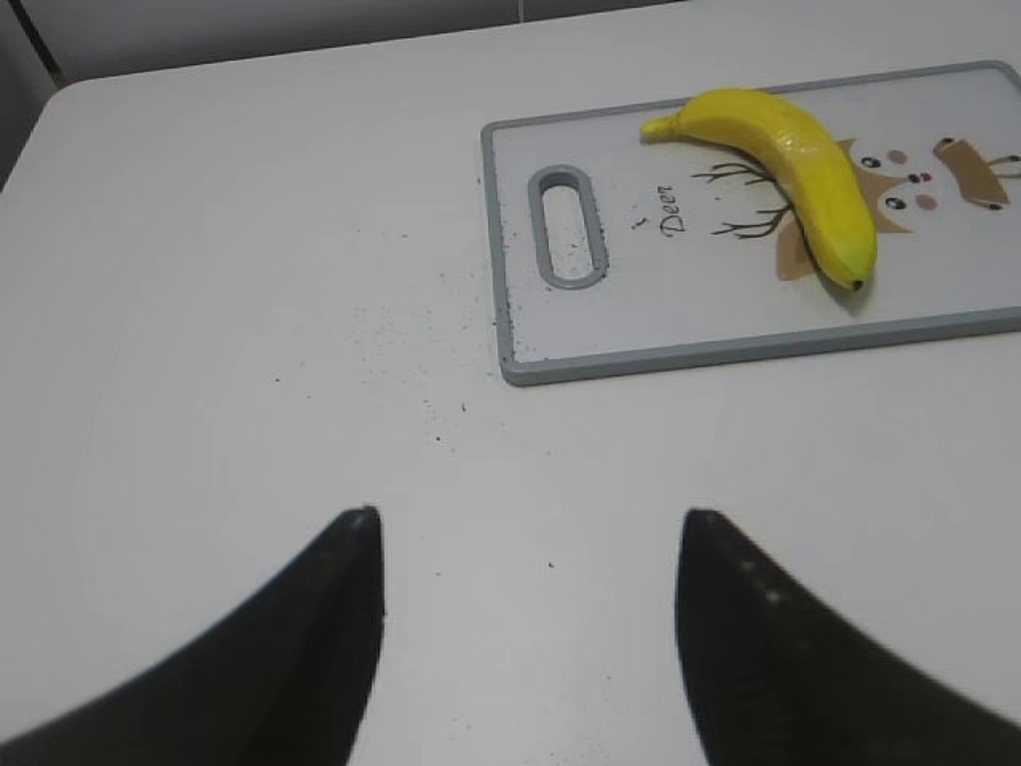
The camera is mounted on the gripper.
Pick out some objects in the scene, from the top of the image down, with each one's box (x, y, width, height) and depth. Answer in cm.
white cutting board: [483, 62, 538, 323]; 45.0 cm
yellow banana: [641, 89, 236, 200]; 45.1 cm

